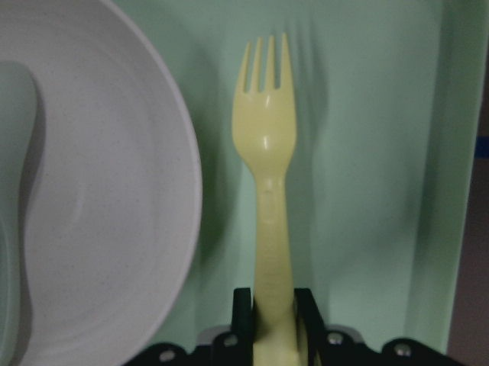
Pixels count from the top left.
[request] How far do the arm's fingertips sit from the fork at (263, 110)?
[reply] 3.5 inches
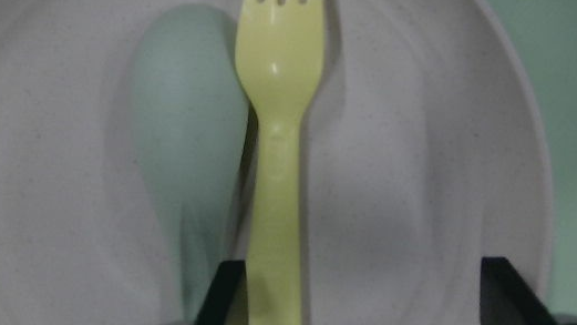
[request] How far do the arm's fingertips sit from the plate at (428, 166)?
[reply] 1.6 inches
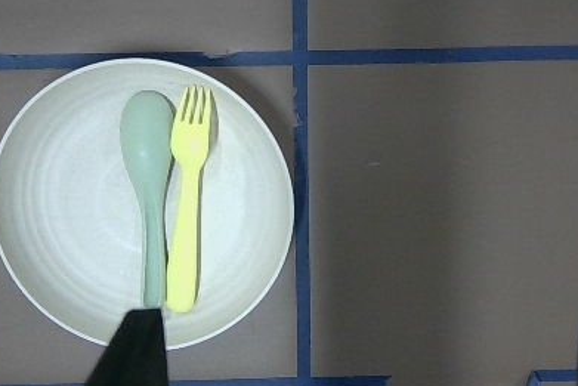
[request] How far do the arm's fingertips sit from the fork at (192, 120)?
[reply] 12.3 inches
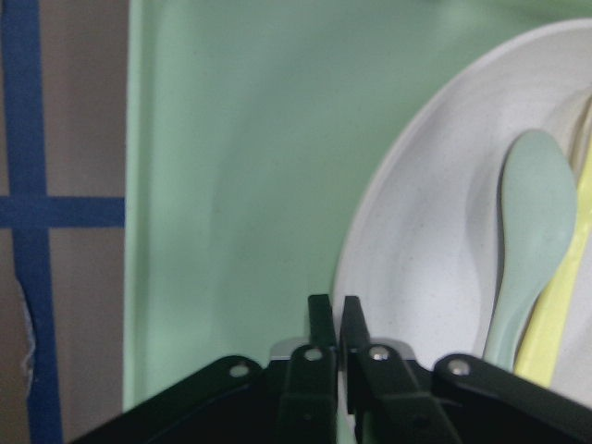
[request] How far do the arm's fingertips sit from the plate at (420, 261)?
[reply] 1.6 inches
